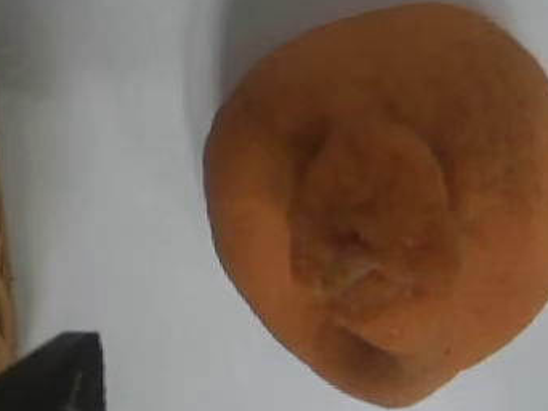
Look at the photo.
### the depth at the orange at <388, 199>? (Unit: inches) Leave out the unit.
5.1

### The surface at <542, 378> is how far from the camera? (Unit: inches) Leave out the unit.
8.6

### Determine the distance from the surface at <207, 120> to the orange at <388, 199>. (Unit: inches) Leave out the unit.
3.4

### does the surface at <12, 18> sit closer to the lens than the surface at <404, 139> does
(yes/no)
no

### Between the surface at <414, 131> and the surface at <207, 120>, which is nearer the lens?
surface at <414, 131>

### What distance is the surface at <64, 170> from the camera at? (Unit: inches) Leave out the unit.
8.5

### Can you tell how far the surface at <140, 381> is from the camera? (Unit: inches) Leave out the unit.
9.2

